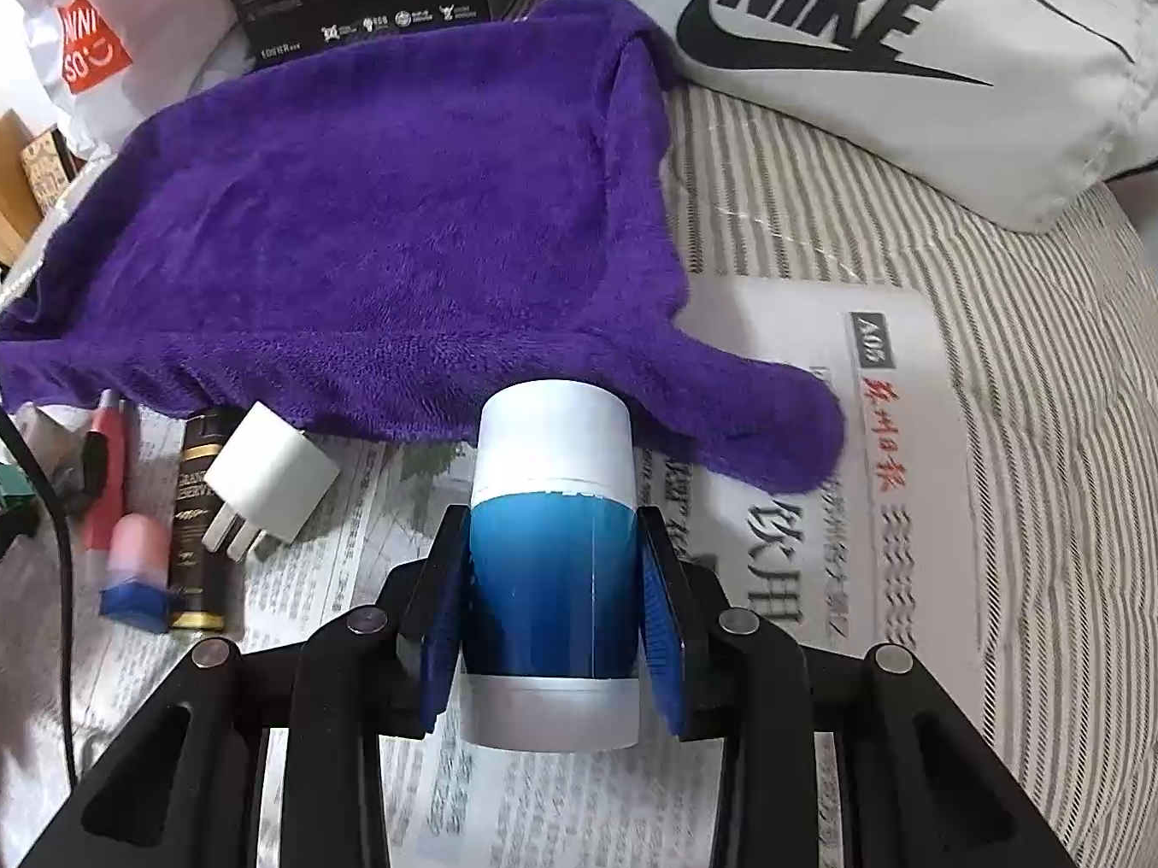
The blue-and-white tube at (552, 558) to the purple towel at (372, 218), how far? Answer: About 0.165 metres
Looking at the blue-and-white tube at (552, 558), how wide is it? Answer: About 0.031 metres
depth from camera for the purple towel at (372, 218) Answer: About 0.198 metres
